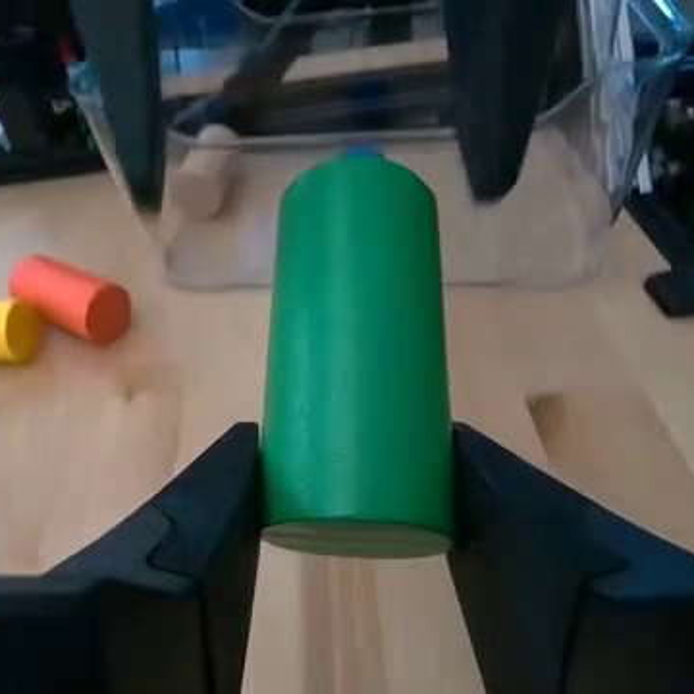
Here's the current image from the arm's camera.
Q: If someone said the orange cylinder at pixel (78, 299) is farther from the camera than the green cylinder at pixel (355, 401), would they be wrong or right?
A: Right.
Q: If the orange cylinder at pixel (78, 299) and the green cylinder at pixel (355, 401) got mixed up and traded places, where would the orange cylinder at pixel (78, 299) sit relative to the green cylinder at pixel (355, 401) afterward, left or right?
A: Right.
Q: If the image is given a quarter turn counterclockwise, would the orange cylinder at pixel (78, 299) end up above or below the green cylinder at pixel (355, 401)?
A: Below.
